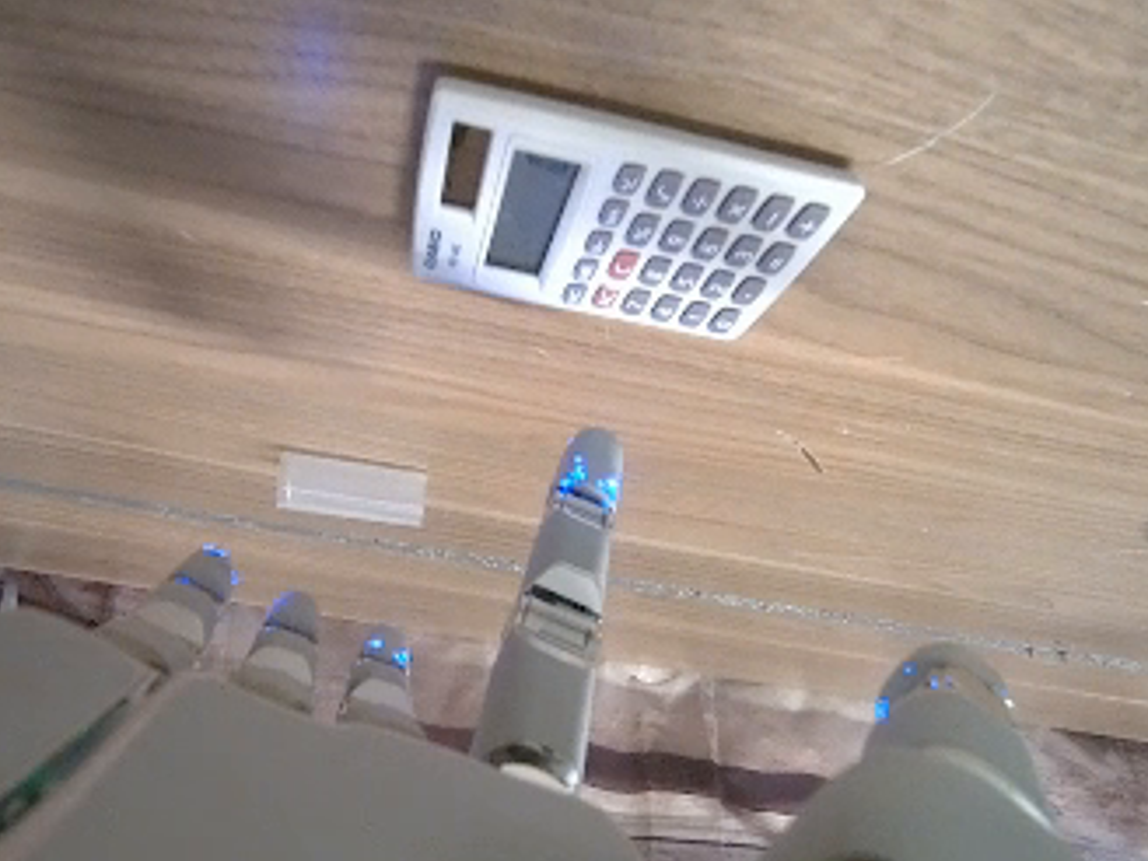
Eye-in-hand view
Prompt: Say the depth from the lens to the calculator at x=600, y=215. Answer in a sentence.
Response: The calculator at x=600, y=215 lies at roughly 161 millimeters from the camera.

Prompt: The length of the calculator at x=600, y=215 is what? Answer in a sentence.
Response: In the real world, the longest dimension of the calculator at x=600, y=215 is about 83 millimeters.

